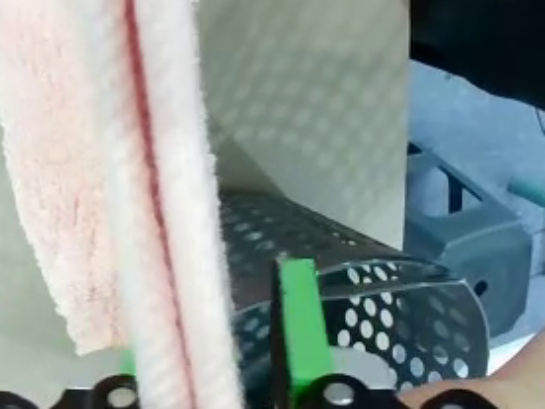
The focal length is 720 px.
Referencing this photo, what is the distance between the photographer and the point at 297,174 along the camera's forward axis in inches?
22.85

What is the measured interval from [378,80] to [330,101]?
0.047 metres

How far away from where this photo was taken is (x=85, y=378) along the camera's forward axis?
56.6cm

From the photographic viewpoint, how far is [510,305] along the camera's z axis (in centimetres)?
144.1

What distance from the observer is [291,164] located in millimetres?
575

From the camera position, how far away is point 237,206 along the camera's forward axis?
521 millimetres

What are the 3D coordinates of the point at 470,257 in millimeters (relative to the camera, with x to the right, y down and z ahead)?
(382, 107, 1340)

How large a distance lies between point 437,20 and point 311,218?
0.210m

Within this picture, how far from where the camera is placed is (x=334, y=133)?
22.91 inches

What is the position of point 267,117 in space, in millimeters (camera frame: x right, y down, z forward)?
(-3, -67, 552)

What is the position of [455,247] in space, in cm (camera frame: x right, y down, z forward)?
(34.3, 8.5, 131.3)

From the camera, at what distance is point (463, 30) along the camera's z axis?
0.537 m

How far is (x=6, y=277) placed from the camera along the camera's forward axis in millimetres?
511

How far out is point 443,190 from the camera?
1.653 meters
